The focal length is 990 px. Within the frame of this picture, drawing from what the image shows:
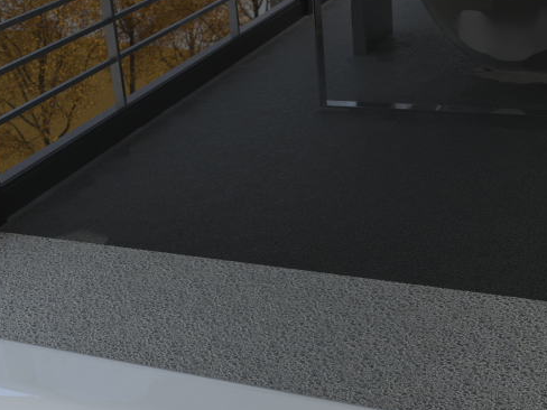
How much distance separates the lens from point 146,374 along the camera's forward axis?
46.7 inches

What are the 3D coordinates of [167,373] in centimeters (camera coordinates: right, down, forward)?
(-13, 20, 118)

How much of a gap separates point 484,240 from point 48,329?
102 centimetres

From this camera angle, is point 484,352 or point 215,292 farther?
point 215,292

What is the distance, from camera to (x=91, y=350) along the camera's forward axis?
2215 mm

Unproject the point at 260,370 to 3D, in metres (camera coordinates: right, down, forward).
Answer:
(-0.03, 0.34, 2.09)

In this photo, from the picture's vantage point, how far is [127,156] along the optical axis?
2.56m

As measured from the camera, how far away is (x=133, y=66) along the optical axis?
2442 millimetres

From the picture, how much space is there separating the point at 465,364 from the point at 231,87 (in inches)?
32.7

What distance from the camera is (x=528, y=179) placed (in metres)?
2.17

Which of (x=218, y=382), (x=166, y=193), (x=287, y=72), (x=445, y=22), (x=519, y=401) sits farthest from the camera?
(x=166, y=193)

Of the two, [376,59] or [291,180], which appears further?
[291,180]

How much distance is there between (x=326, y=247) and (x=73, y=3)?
2.86 feet

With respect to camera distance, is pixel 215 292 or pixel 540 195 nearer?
pixel 540 195

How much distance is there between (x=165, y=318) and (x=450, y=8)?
3.10 ft

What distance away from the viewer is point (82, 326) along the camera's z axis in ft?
7.59

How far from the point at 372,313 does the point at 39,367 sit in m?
1.18

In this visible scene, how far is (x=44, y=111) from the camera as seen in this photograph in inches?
103

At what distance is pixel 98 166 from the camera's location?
2611mm

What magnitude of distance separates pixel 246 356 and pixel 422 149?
0.60 m

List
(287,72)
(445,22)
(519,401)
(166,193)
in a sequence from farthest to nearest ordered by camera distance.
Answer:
1. (166,193)
2. (287,72)
3. (445,22)
4. (519,401)

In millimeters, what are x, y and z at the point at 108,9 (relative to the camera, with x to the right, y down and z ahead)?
(-406, -480, 2403)

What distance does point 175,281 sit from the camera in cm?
248
